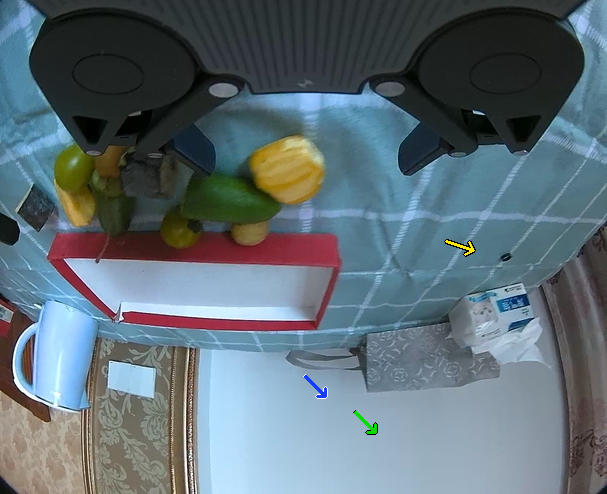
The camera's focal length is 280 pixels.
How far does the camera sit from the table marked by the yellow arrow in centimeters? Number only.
29.2

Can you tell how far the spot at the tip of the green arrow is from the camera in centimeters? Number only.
64.5

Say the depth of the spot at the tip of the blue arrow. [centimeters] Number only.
71.1

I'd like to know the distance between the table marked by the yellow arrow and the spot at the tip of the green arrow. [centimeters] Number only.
63.3

